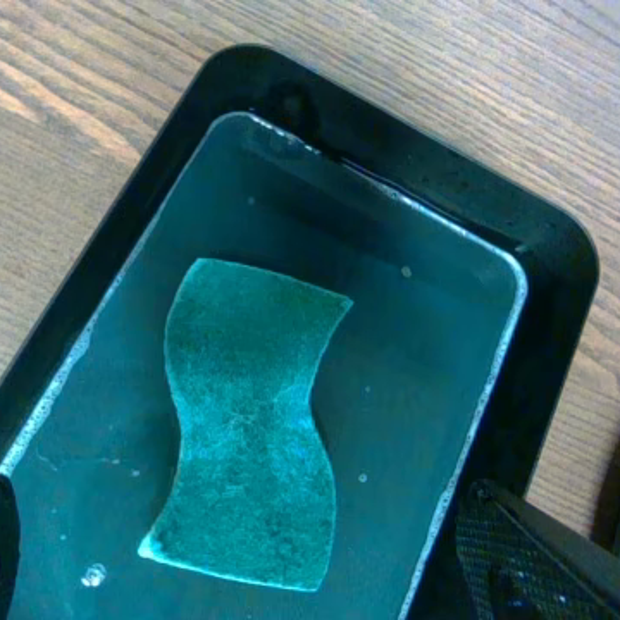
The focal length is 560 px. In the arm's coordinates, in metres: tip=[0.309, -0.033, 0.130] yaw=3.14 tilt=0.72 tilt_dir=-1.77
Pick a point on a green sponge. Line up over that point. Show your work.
Green sponge: at (245, 429)
Going straight down, the gripper lands at: (184, 476)
Gap right in the picture ≈ 0.022 m
Gap up in the picture ≈ 0.017 m
Picture right, in the arm's axes = (cos(yaw), sin(yaw)) = (cos(3.14), sin(3.14)) = (-1.000, 0.002)
Picture up, in the arm's axes = (-sin(yaw), cos(yaw)) = (-0.002, -1.000)
Move = gap right * picture right + gap up * picture up = 0.022 * (-1.000, 0.002) + 0.017 * (-0.002, -1.000) = (-0.022, -0.017) m
Target = tip + move = (0.309, -0.033) + (-0.022, -0.017) = (0.287, -0.050) m
Length of the move = sqrt((-0.022)^2 + (-0.017)^2) = 0.028 m
Lined up before the move (within 0.02 m)? 0.028 >= 0.02, so no
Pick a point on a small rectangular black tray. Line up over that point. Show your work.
Small rectangular black tray: at (555, 259)
Going straight down, the gripper lands at: (184, 476)
Gap right in the picture ≈ 0.161 m
Gap up in the picture ≈ 0.093 m
Picture right, in the arm's axes = (cos(yaw), sin(yaw)) = (cos(3.14), sin(3.14)) = (-1.000, 0.002)
Picture up, in the arm's axes = (-sin(yaw), cos(yaw)) = (-0.002, -1.000)
Move = gap right * picture right + gap up * picture up = 0.161 * (-1.000, 0.002) + 0.093 * (-0.002, -1.000) = (-0.161, -0.093) m
Target = tip + move = (0.309, -0.033) + (-0.161, -0.093) = (0.148, -0.126) m
Length of the move = sqrt((-0.161)^2 + (-0.093)^2) = 0.186 m
Lined up before the move (within 0.02 m)? 0.186 >= 0.02, so no
